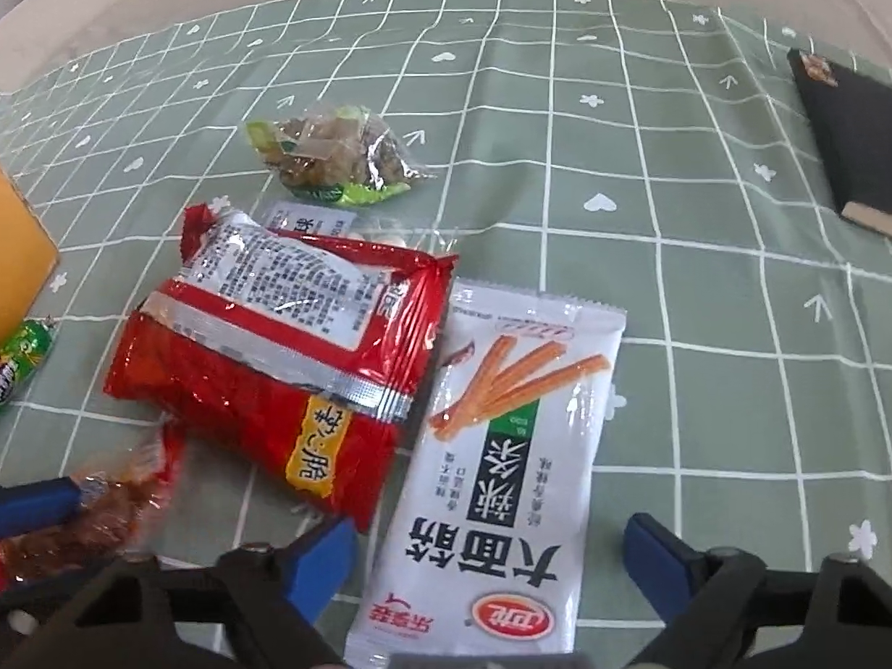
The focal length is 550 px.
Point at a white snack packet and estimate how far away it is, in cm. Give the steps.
Location: (480, 555)
Opposite edges: (407, 475), (588, 506)
Size in the image = sqrt((588 - 407)^2 + (506 - 475)^2) = 184 px
Physical size: about 5.4 cm
Depth = focal length * physical size / size in the image = 550 * 5.4 / 184 = 16.1 cm
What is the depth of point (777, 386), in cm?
18.3
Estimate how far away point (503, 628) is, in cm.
14.0
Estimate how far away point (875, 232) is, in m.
0.224
